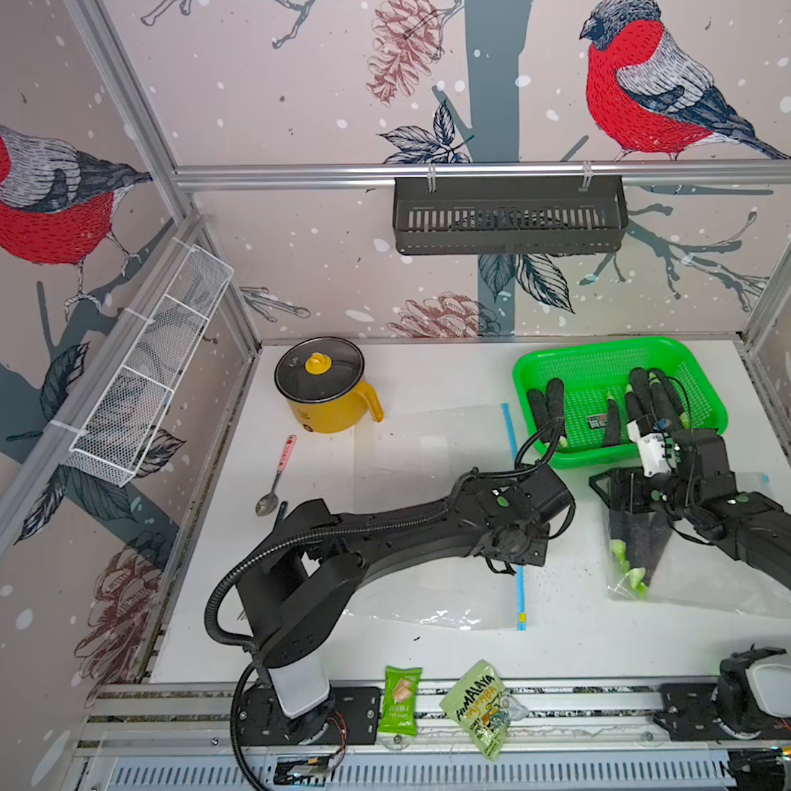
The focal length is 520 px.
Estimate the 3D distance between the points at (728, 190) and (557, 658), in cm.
89.2
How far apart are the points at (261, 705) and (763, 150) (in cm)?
122.4
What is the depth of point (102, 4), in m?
0.755
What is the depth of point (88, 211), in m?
0.785
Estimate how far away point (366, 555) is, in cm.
47.5
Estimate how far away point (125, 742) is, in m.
0.738
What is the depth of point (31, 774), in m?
0.665
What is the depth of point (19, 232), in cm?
66.5
